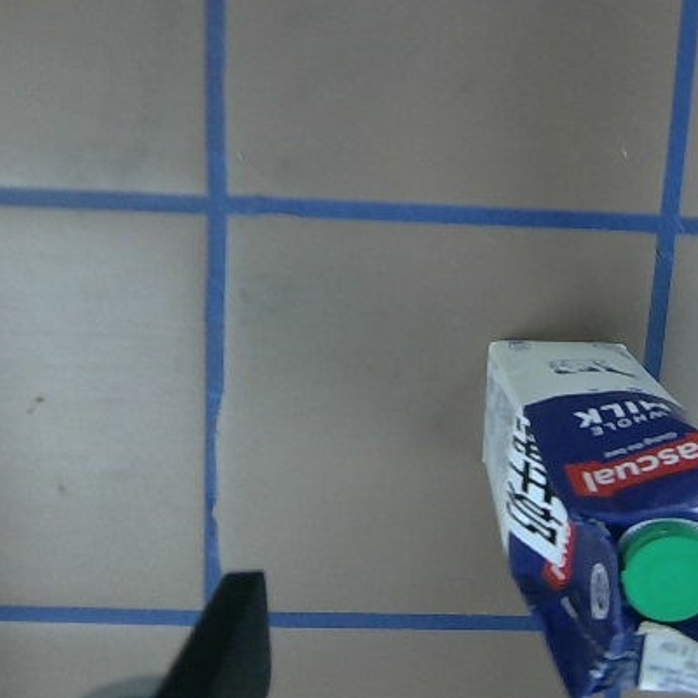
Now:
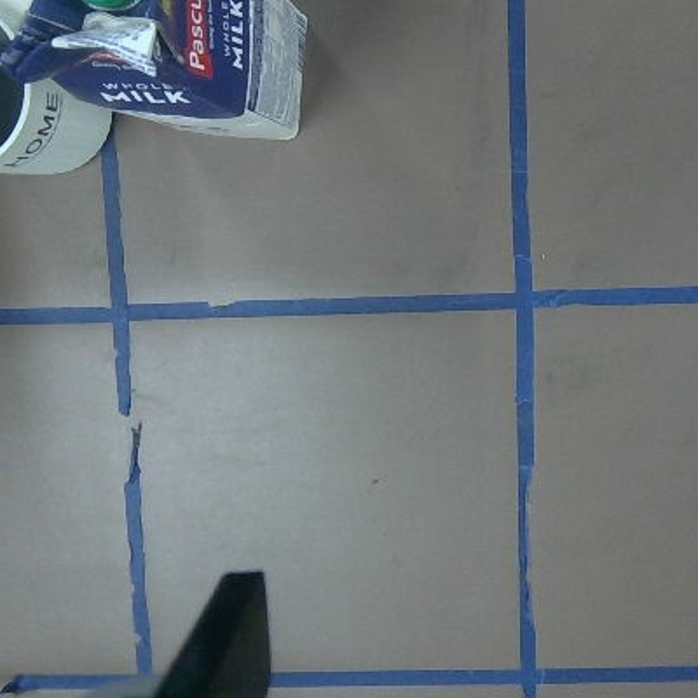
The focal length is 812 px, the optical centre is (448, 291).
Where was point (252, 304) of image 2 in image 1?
out of view
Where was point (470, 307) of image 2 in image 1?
[153, 208]
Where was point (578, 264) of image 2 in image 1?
[281, 167]
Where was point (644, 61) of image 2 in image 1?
out of view
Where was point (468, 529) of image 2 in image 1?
[148, 459]
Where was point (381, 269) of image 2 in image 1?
[47, 154]
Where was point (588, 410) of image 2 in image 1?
[288, 335]
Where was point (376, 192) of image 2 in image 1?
[41, 61]
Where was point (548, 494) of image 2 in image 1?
[240, 425]
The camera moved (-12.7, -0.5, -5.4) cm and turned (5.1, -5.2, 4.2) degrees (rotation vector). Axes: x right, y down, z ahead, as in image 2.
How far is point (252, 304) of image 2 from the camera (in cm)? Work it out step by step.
Same point in image 1: out of view, so can't triangulate
Estimated depth ≈ 48.9 cm
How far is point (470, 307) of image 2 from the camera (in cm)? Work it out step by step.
Same point in image 1: (153, 208)
Lens distortion: small
With the camera's turn undone = (153, 208) rotated by (-5.1, 5.2, -4.2) degrees = (232, 300)
Shift in x = 232 − 470 = -238 px
Pixels from centre = 232 − 448 = -216 px
Depth = (focal length × move right − pixels from centre × move ahead) ÷ shift = (812 × (-12.7) − (-216) × (-5.4)) ÷ (-238) = (-10312.4 − 1166.4) ÷ (-238) = -11478.8 ÷ (-238) = 48.2 cm
